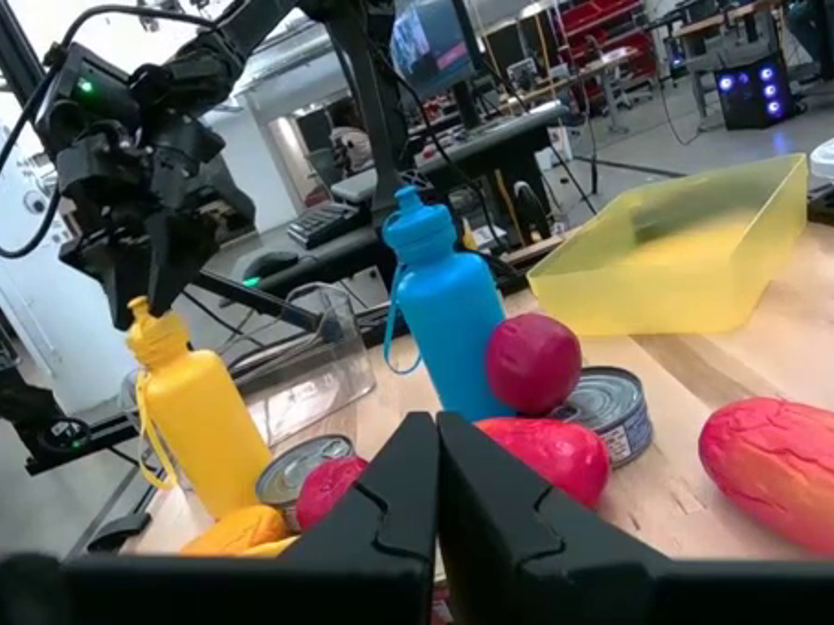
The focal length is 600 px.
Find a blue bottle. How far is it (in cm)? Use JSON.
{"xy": [443, 295], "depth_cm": 43.1}
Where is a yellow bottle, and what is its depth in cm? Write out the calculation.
Location: (190, 403)
Edges: (145, 428), (233, 381)
Size in the image = sqrt((233 - 145)^2 + (428 - 381)^2) = 100 px
Physical size: about 7.8 cm
Distance from the camera = focal length * physical size / size in the image = 600 * 7.8 / 100 = 46.8 cm
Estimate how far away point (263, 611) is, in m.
0.035
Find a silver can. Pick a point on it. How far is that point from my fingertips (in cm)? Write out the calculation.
Where the fingertips would meet: pixel (437, 438), depth: about 10.9 cm
Silver can: pixel (603, 405), depth: about 39.6 cm
Forward = object depth - fingertip depth = 39.6 - 10.9 = 28.7 cm
Right of the fingertips: about 13.9 cm
Down from the fingertips: about 2.7 cm
Total distance = sqrt(forward^2 + right^2 + down^2) = sqrt(28.7^2 + 13.9^2 + 2.7^2) = 32.0 cm
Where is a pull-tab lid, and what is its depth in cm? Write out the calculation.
Location: (419, 228)
Edges: (383, 228), (446, 213)
Size in the image = sqrt((446 - 383)^2 + (228 - 213)^2) = 65 px
Physical size: about 4.7 cm
Distance from the camera = focal length * physical size / size in the image = 600 * 4.7 / 65 = 43.4 cm
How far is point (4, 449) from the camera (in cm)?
429.1
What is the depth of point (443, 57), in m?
1.100
